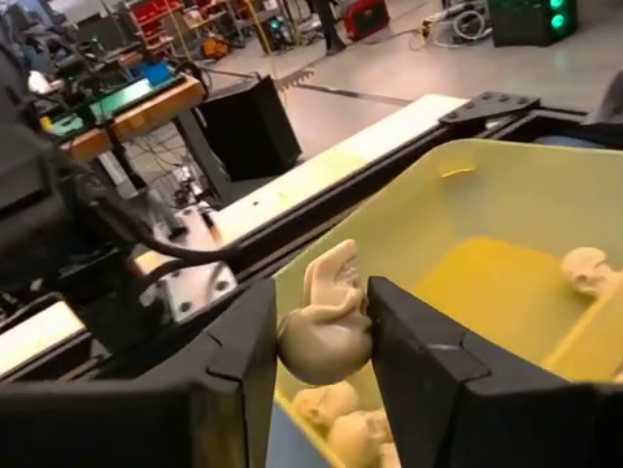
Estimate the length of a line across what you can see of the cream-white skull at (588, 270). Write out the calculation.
Actual size ≈ 2.1 cm
Edges: (571, 284), (606, 256)
Apparent size = √((606 - 571)² + (284 - 256)²) = 45 px
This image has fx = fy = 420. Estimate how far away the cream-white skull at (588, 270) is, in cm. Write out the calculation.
Distance = focal length × actual size / apparent size = 420 × 2.1 / 45 = 19.6 cm
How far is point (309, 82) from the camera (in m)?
3.766
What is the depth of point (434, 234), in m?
0.277
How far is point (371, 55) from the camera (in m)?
3.789
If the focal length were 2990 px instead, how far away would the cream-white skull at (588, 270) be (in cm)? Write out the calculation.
Distance = focal length × actual size / apparent size = 2990 × 2.1 / 45 = 139.5 cm
